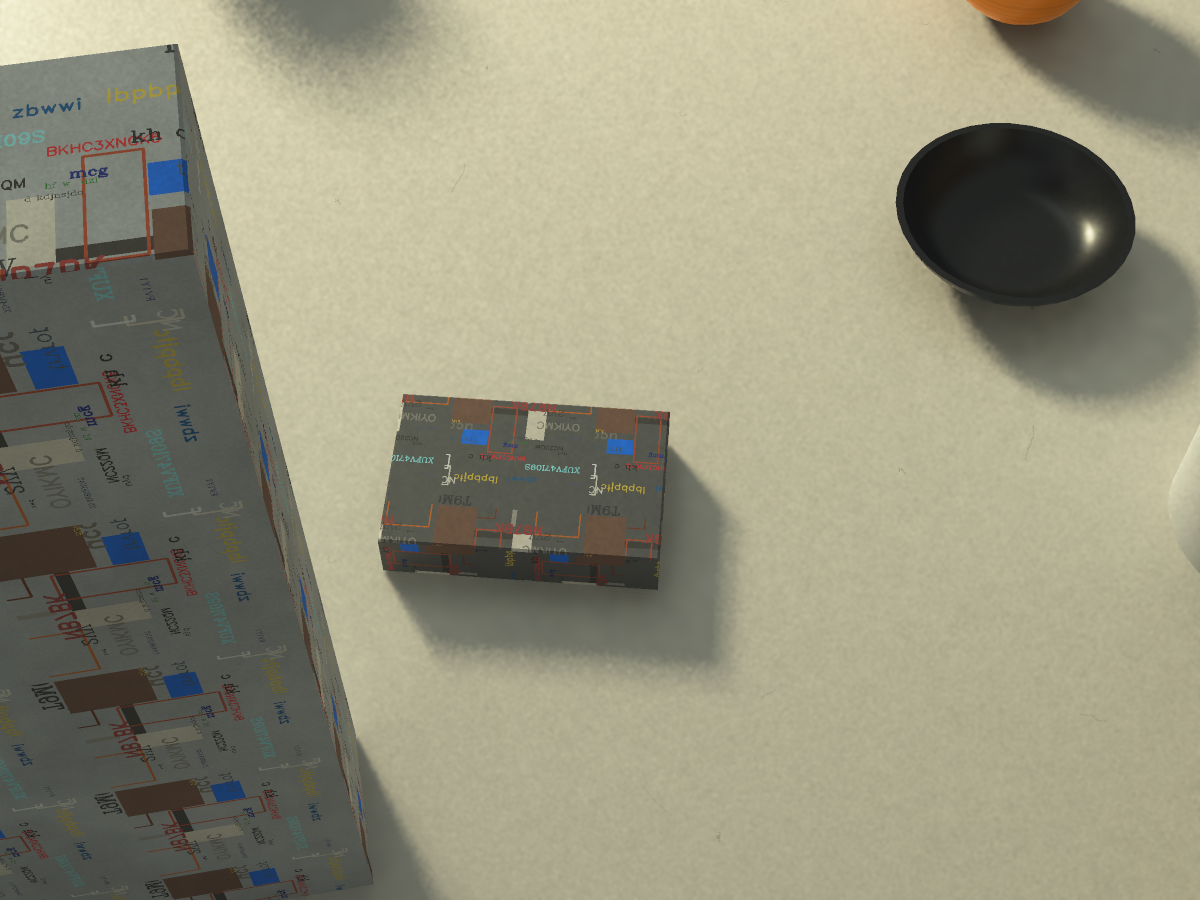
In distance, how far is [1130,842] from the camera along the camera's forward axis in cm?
60.3

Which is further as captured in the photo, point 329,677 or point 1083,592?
point 1083,592

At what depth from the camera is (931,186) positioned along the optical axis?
747mm

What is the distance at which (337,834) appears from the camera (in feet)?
1.819

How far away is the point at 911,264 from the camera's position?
2.426 feet

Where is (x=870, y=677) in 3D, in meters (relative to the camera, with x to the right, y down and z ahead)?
(0.095, 0.080, 0.636)

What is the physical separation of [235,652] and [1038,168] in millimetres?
440

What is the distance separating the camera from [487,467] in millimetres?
658

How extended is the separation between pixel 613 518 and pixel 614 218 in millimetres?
160

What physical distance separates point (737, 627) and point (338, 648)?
0.141 m

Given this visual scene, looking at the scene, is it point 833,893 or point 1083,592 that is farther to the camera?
point 1083,592

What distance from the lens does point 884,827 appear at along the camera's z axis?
606 mm

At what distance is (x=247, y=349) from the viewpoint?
41.4cm

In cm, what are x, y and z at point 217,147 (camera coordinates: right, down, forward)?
(-16.3, -12.9, 77.4)

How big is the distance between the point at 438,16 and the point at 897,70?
206mm

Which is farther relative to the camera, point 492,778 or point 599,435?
point 599,435

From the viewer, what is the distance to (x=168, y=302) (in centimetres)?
33.7
